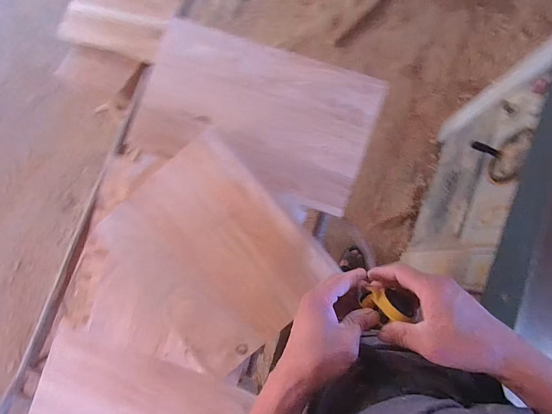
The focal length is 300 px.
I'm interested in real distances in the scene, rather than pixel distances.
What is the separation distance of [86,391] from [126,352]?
13.2cm

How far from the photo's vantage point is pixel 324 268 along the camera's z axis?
500mm

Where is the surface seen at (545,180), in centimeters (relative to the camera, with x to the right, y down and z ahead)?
(49.3, -4.8, 55.5)

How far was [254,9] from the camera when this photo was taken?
148.4 cm

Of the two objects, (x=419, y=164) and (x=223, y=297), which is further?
(x=419, y=164)

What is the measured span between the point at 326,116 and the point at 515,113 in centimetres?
65.1

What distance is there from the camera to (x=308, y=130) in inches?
25.04

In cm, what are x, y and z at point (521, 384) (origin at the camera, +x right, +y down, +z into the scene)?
(21.4, 15.5, 26.4)

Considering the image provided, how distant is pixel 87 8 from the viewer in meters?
0.851

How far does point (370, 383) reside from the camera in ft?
1.066

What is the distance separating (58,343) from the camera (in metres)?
0.567

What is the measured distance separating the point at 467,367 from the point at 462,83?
4.884ft

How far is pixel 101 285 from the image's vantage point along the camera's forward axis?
545 mm

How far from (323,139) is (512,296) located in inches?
17.69

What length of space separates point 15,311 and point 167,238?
1279 mm

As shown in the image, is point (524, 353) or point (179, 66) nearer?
point (524, 353)

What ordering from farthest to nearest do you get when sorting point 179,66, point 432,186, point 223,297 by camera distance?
point 432,186 > point 179,66 > point 223,297

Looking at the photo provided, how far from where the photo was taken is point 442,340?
11.40 inches

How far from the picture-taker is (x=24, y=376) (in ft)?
2.691

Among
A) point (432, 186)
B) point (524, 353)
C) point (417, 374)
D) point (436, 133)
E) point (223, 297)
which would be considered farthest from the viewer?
point (436, 133)

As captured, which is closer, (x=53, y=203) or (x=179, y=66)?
(x=179, y=66)

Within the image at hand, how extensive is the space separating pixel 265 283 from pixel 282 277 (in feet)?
0.105

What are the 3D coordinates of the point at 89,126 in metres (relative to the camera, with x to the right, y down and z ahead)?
(-0.862, -0.371, 1.396)
